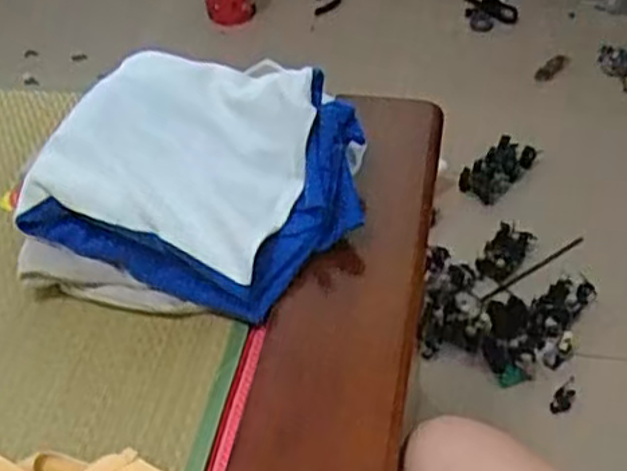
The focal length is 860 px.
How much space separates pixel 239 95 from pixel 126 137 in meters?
0.105

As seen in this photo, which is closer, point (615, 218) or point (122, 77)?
point (122, 77)

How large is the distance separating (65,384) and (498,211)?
91.4cm

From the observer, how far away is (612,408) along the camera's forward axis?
46.40 inches

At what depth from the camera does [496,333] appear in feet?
4.074

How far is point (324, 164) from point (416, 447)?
0.253 metres

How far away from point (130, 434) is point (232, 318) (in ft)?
0.412

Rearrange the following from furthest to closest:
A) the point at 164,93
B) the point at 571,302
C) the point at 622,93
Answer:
1. the point at 622,93
2. the point at 571,302
3. the point at 164,93

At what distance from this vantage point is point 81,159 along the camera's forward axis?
733 millimetres

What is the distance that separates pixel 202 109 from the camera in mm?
774

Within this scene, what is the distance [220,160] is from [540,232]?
0.816 m

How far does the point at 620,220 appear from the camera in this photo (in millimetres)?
1480

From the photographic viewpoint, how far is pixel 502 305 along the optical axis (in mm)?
1261

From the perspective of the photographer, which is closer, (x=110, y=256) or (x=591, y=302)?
(x=110, y=256)

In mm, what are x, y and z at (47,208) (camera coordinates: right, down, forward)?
(-223, -22, 735)

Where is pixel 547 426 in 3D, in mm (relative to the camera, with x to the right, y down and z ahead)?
(320, 261, 1173)

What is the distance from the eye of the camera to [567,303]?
1257mm

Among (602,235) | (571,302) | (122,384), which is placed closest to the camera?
(122,384)

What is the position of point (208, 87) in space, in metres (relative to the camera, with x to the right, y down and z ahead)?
(-0.094, -0.133, 0.783)

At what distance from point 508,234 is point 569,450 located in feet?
1.182

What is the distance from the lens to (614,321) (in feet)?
4.142

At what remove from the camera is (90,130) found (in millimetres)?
746
